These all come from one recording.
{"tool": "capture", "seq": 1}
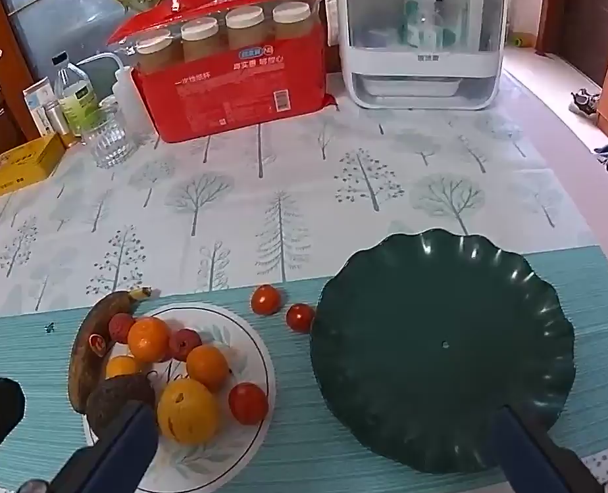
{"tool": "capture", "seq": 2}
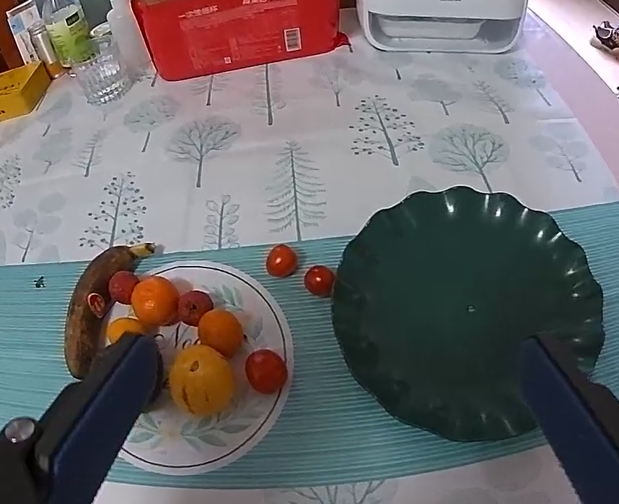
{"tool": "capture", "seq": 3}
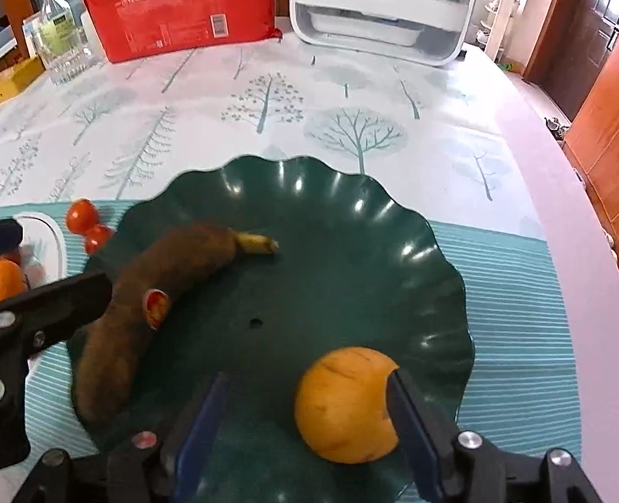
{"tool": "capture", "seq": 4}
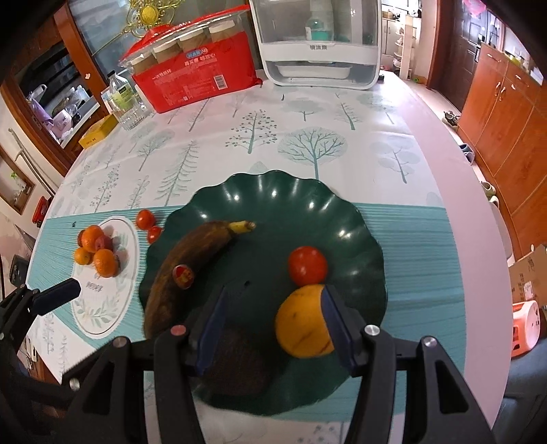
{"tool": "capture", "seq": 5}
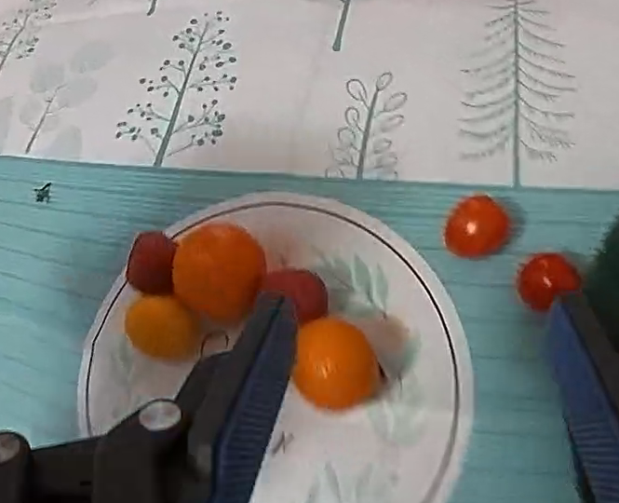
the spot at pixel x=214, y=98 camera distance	13.6 inches.
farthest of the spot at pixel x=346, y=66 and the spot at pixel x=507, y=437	The spot at pixel x=346, y=66.
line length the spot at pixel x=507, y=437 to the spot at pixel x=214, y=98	10.0 inches.
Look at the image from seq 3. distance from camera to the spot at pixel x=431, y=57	16.0 inches.
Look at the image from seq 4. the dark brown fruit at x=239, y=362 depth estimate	4.8 inches.
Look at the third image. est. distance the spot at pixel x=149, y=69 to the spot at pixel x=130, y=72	1.4 inches.
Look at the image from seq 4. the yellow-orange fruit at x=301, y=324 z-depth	5.0 inches.
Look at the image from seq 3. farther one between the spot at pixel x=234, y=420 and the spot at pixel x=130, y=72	The spot at pixel x=130, y=72.
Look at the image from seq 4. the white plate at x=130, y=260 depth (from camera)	9.3 inches.
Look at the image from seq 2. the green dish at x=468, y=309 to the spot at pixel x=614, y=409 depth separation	11.4 inches.
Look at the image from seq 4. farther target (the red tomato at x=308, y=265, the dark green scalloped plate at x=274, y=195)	The dark green scalloped plate.
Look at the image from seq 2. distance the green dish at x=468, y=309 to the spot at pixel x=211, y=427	9.4 inches.
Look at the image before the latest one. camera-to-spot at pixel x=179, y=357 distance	2.4 inches.
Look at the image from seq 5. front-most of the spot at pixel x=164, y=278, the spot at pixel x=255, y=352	The spot at pixel x=255, y=352.
